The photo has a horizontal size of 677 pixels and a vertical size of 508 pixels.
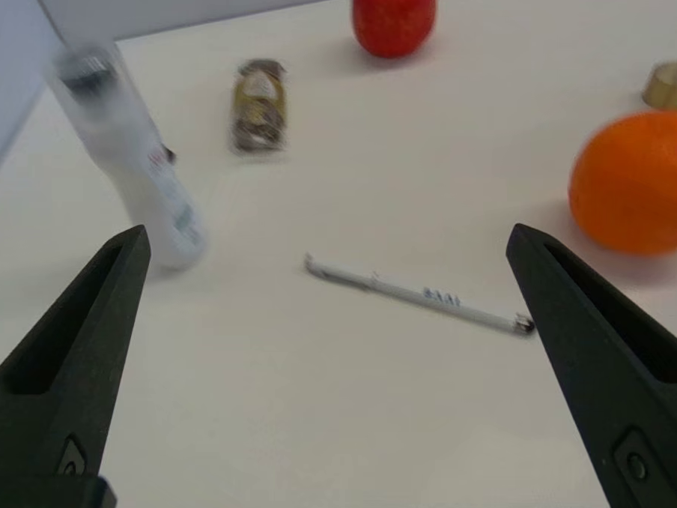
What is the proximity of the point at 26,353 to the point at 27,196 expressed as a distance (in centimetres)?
39.5

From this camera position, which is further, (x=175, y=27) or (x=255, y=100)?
(x=175, y=27)

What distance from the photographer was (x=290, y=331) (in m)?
0.28

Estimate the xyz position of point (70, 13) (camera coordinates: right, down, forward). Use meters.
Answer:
(-0.322, -0.289, 0.557)

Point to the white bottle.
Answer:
(126,155)

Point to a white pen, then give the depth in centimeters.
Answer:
(415, 294), 28.1 centimeters

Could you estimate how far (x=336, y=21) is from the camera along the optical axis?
532 mm

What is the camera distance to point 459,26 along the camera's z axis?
1.596 feet

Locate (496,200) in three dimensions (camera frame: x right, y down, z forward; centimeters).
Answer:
(10.3, -3.5, 33.0)

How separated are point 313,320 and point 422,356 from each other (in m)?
0.07

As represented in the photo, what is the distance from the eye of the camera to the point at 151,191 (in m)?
0.27

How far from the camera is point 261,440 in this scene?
0.24 meters

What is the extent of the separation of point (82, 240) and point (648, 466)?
0.37 meters

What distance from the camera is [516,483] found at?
0.713 ft

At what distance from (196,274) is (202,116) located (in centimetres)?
19.2

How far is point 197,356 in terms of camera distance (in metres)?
0.28

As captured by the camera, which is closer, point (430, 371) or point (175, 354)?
point (430, 371)

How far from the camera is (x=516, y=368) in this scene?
253 mm

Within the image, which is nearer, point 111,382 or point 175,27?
point 111,382
